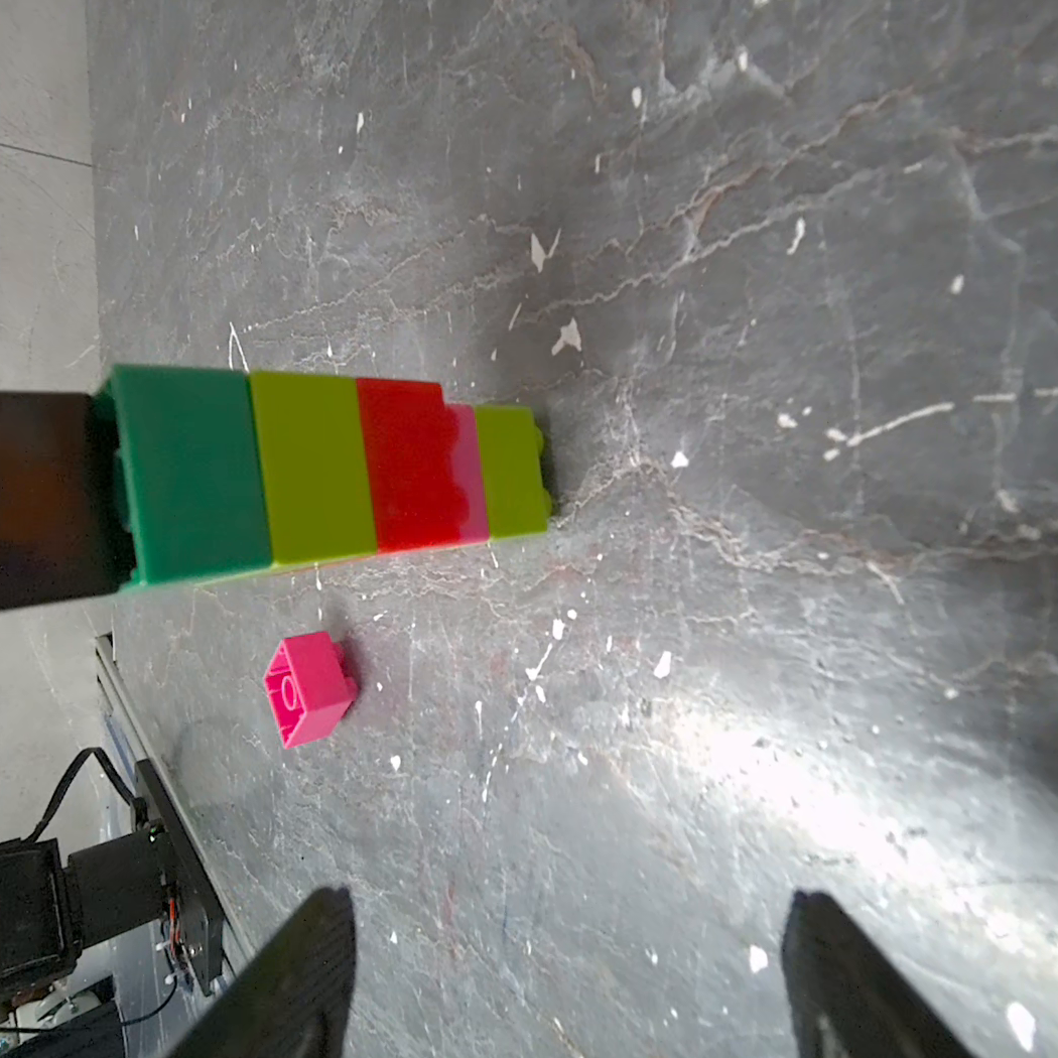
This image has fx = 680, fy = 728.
Suppose you list the objects from nearest to farthest relative to the camera. Is the small square magenta plastic brick at [307, 685] listed later than the green block at [301, 408]?
=> yes
After a quarter turn to the left, which edge would the small square magenta plastic brick at [307, 685] be closer to, the bottom or top?
=> bottom
If the small square magenta plastic brick at [307, 685] is ranked as more distant from the camera than the green block at [301, 408], is that ranking wrong or correct?
=> correct
